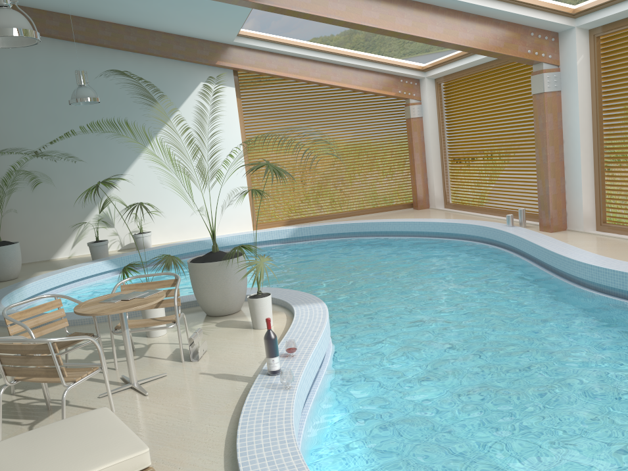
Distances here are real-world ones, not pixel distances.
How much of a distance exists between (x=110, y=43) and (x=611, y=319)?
10560 millimetres

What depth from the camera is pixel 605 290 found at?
6.70m

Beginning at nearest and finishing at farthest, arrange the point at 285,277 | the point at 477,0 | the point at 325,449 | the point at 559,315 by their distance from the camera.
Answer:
the point at 325,449 < the point at 559,315 < the point at 477,0 < the point at 285,277

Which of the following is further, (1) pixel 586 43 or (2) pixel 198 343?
(1) pixel 586 43

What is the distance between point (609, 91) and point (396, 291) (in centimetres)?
449

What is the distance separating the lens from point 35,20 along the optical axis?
11568mm

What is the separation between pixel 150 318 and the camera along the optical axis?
5369 mm

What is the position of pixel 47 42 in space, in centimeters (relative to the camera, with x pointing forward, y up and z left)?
(1196, 397, 549)

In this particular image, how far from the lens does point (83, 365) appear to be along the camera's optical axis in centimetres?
430

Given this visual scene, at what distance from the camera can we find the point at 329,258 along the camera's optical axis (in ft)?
34.7

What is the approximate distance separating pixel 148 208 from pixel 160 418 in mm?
9345

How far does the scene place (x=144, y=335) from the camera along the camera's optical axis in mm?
6119

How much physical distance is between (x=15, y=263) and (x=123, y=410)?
7.41 meters

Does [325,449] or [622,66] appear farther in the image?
[622,66]

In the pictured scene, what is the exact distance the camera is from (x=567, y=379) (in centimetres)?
457

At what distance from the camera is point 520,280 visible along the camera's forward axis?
7.65 meters

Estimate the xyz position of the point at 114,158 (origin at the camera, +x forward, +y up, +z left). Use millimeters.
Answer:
(12548, 1653, 4301)

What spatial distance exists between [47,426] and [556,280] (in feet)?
20.7

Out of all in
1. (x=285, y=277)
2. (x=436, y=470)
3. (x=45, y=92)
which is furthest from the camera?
(x=45, y=92)

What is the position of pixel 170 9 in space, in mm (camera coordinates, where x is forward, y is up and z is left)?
(10387, 4026, 2556)

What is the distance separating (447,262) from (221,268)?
421cm

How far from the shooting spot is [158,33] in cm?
1218
